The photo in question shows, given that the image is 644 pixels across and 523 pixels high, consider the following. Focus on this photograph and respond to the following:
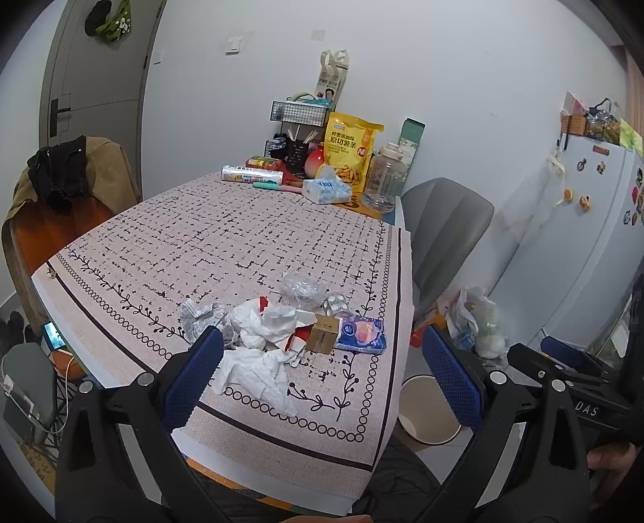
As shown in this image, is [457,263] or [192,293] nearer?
[192,293]

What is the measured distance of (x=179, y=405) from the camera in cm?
6.5

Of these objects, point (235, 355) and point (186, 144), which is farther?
point (186, 144)

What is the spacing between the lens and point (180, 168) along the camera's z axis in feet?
4.701

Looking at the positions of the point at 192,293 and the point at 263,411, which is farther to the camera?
the point at 192,293

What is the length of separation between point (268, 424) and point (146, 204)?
1.960ft

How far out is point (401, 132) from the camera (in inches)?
37.52

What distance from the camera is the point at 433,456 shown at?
29.41 inches

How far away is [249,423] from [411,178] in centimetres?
116.4

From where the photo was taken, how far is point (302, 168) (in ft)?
3.355

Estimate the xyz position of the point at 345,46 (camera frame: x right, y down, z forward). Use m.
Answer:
(0.111, -1.007, 0.855)

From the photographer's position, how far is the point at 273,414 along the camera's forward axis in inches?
8.81

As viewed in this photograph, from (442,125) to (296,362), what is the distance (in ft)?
3.747

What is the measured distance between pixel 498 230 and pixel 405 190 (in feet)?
1.844

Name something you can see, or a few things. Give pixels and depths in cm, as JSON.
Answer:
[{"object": "blue snack wrapper", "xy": [362, 332], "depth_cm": 33.2}, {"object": "small brown carton", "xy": [322, 333], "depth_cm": 28.8}, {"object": "patterned tablecloth", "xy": [242, 241], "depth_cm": 48.2}, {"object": "yellow snack bag", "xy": [350, 149], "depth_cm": 83.7}, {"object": "white waste bin", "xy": [429, 408], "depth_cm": 68.7}, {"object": "blister pack", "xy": [336, 303], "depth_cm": 35.9}]

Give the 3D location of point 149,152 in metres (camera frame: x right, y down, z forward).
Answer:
(-1.322, -0.812, 1.438)

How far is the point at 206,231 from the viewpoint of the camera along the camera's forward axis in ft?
1.590

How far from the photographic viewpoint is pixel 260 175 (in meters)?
0.753
